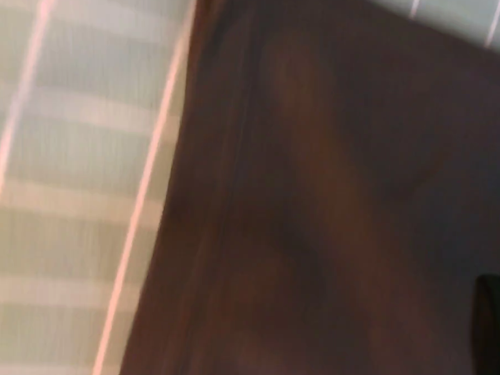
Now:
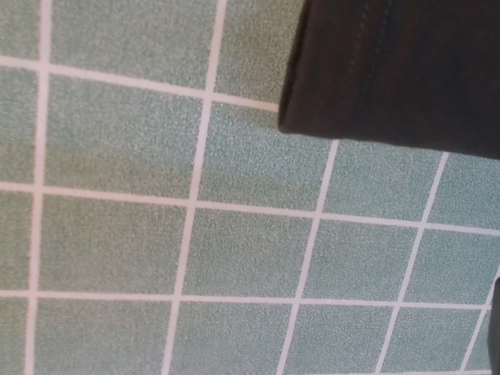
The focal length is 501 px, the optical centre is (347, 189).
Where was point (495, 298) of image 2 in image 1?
on the gripper
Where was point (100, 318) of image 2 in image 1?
out of view
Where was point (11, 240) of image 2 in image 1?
out of view
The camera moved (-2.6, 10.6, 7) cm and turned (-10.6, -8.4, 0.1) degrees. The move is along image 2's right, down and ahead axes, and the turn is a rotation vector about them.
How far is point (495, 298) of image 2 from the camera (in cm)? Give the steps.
Match in image 1: it moves with the camera, so can't triangulate
Depth by eye ~ 11.6 cm
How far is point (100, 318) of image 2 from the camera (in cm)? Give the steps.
Match in image 1: out of view, so can't triangulate
Depth by eye ~ 18.6 cm
